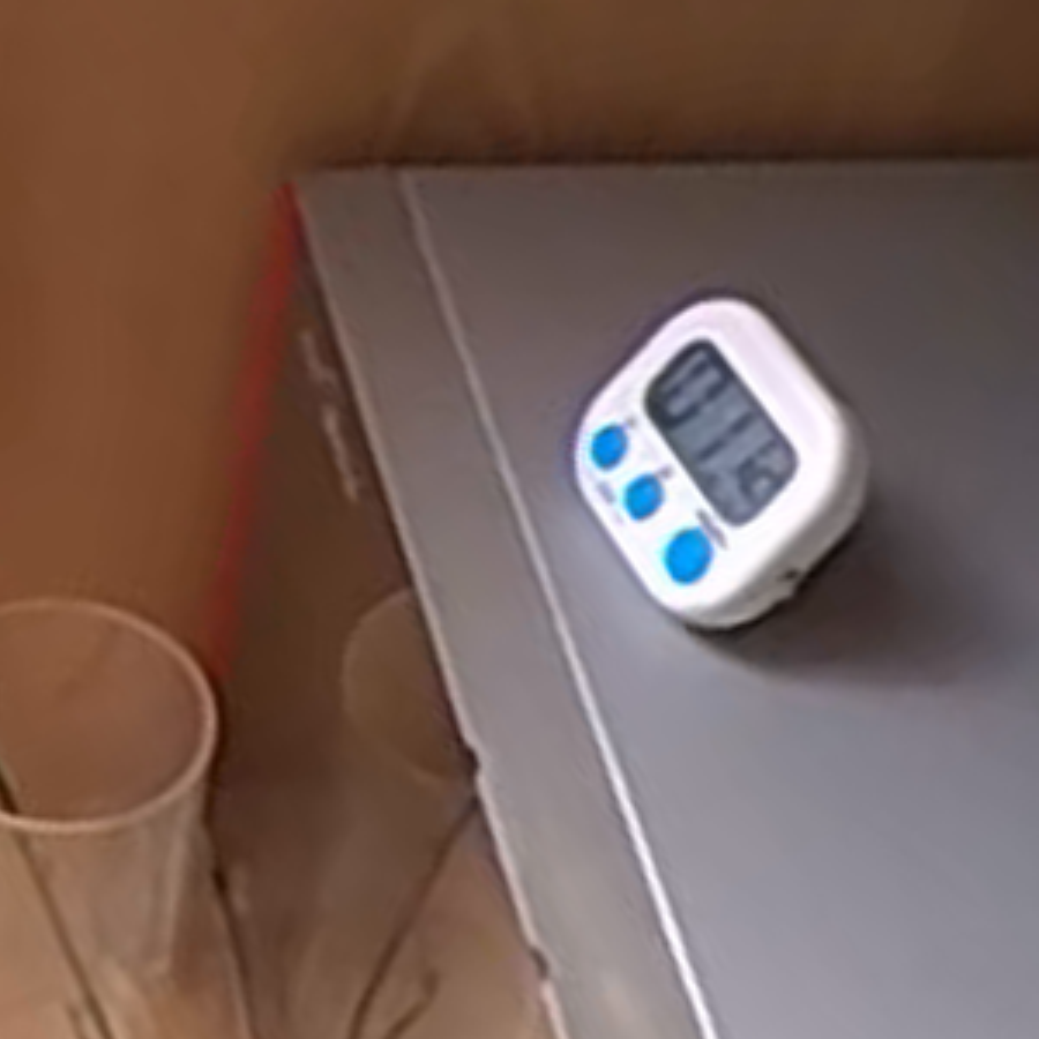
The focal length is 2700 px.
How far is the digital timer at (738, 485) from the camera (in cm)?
60.1
